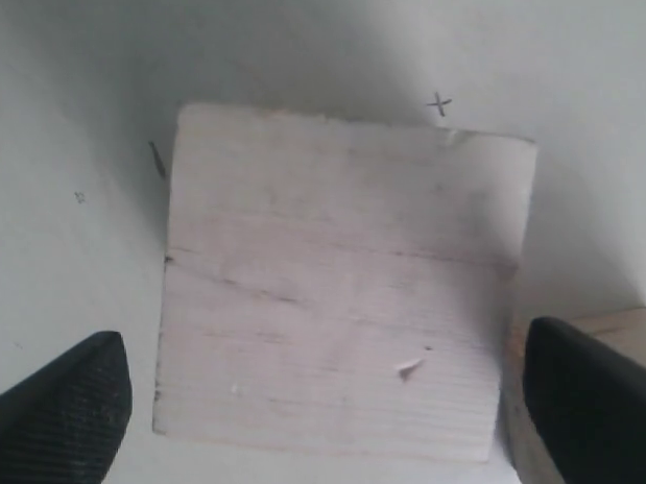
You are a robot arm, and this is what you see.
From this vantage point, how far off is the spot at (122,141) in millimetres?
186
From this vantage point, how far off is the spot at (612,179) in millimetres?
194
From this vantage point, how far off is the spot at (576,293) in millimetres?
200
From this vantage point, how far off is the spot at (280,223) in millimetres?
115
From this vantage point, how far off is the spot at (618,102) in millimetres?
189
